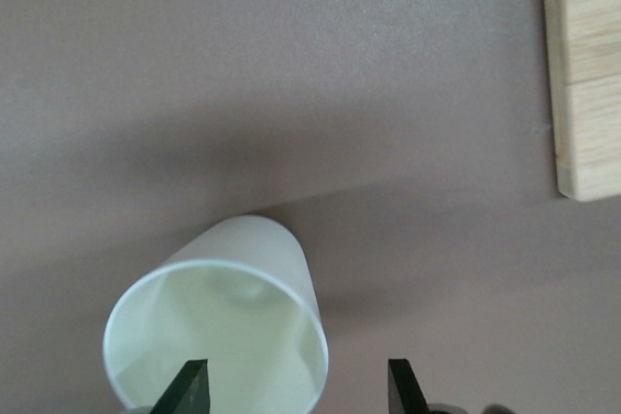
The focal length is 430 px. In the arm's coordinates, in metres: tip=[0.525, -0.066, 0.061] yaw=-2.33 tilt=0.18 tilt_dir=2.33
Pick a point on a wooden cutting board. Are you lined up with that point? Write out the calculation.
Wooden cutting board: pixel (613, 63)
Spot straight below the gripper: (296, 369)
Gap right in the image ≈ 0.135 m
Gap up in the image ≈ 0.115 m
Image right, in the arm's axes = (cos(yaw), sin(yaw)) = (cos(-2.33), sin(-2.33)) = (-0.688, -0.725)
Image up, in the arm's axes = (-sin(yaw), cos(yaw)) = (0.725, -0.688)
Move = gap right * image right + gap up * image up = 0.135 * (-0.688, -0.725) + 0.115 * (0.725, -0.688) = (-0.010, -0.177) m
Target = tip + move = (0.525, -0.066) + (-0.010, -0.177) = (0.515, -0.243) m
Length of the move = sqrt((-0.010)^2 + (-0.177)^2) = 0.177 m
Lined up (within 0.02 m)? 0.177 >= 0.02, so no
